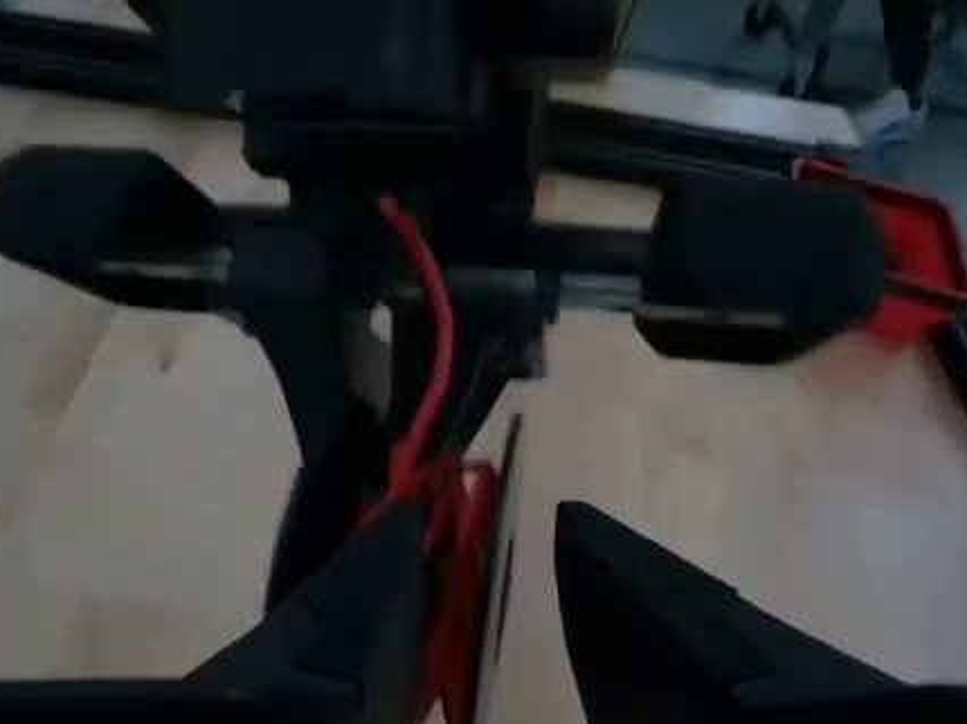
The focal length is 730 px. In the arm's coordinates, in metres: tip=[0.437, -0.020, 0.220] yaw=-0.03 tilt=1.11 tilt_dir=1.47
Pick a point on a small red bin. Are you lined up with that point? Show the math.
Small red bin: pixel (927, 295)
Going straight down, the gripper lands: below the picture
Offset right in the picture ~ 0.314 m
Offset up in the picture ~ 0.286 m
Picture right, in the arm's axes = (cos(yaw), sin(yaw)) = (cos(-0.03), sin(-0.03)) = (1.000, -0.030)
Picture up, in the arm's axes = (-sin(yaw), cos(yaw)) = (0.030, 1.000)
Move = offset right * picture right + offset up * picture up = 0.314 * (1.000, -0.030) + 0.286 * (0.030, 1.000) = (0.323, 0.277) m
Target = tip + move = (0.437, -0.020) + (0.323, 0.277) = (0.760, 0.257) m
Length of the move = sqrt(0.323**2 + 0.277**2) = 0.426 m
Lined up (within 0.02 m)? 0.426 >= 0.02, so no
